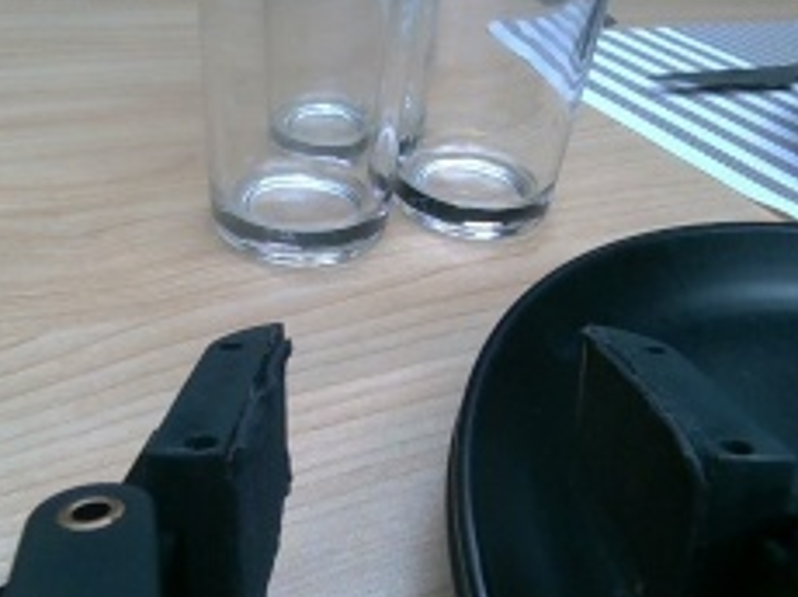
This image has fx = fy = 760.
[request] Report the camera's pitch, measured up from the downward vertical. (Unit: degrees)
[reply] 55 degrees
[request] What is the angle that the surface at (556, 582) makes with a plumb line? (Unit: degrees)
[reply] 48 degrees
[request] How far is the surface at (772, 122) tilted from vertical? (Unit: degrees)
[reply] 90 degrees
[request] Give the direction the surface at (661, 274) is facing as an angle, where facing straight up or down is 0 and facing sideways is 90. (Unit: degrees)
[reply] 54 degrees
